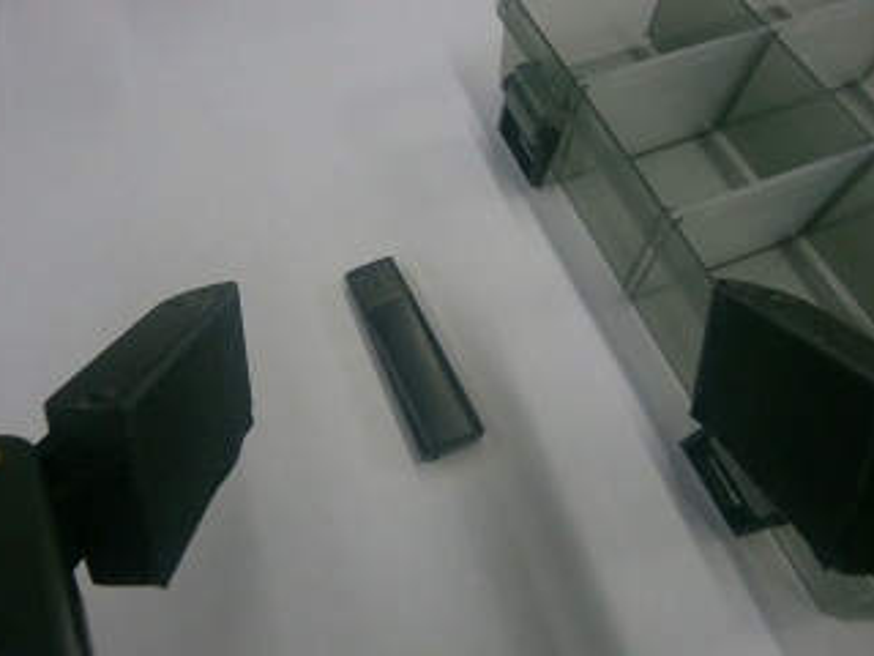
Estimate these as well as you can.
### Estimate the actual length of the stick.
0.060 m.

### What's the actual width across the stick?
0.017 m.

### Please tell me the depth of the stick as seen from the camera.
0.163 m.

